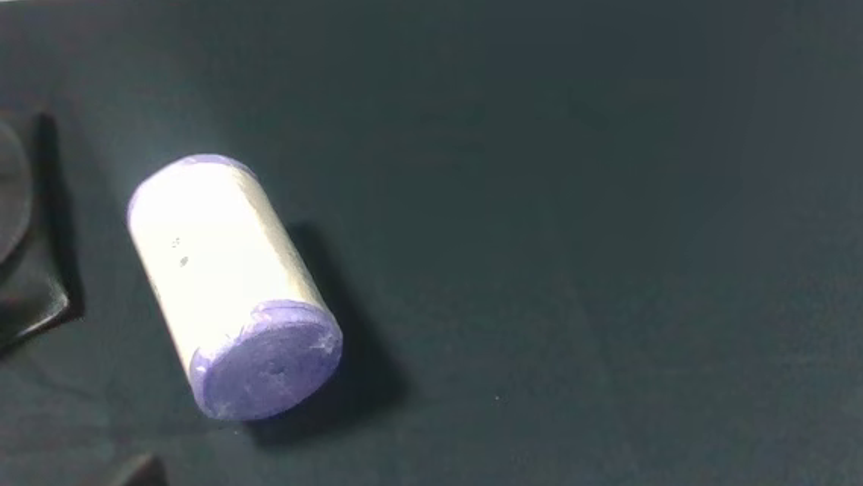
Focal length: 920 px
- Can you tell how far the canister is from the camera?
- ~39.3 centimetres.
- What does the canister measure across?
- ~6.4 centimetres.
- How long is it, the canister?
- ~13.1 centimetres.
